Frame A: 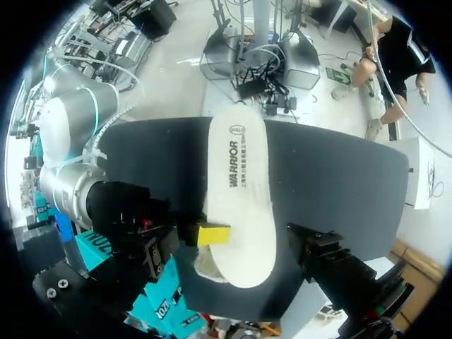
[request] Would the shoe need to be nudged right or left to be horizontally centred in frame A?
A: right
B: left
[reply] B: left
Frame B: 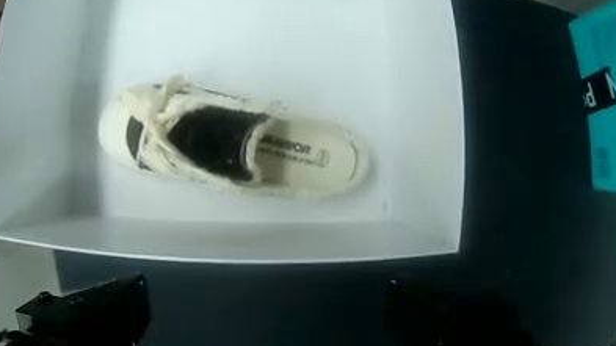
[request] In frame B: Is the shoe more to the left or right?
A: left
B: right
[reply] A: left
